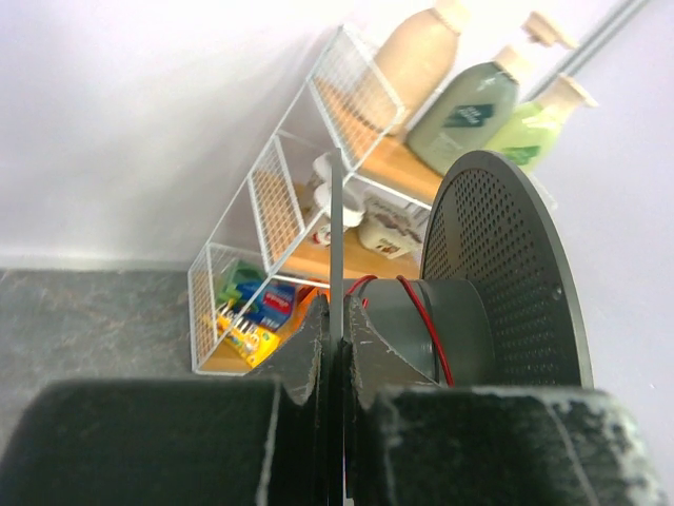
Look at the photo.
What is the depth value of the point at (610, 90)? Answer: Looks like 0.737 meters.
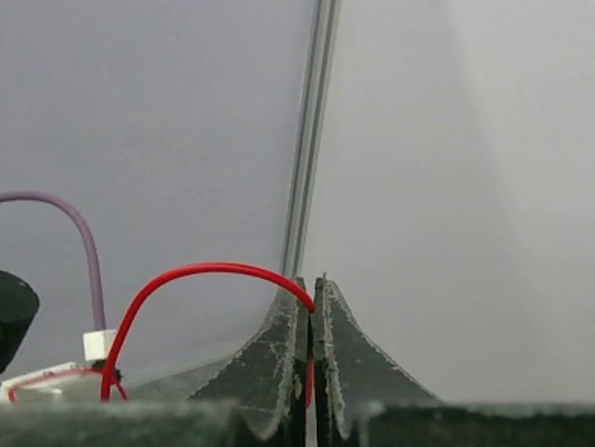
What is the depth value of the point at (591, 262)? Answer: Looks like 0.659 meters.
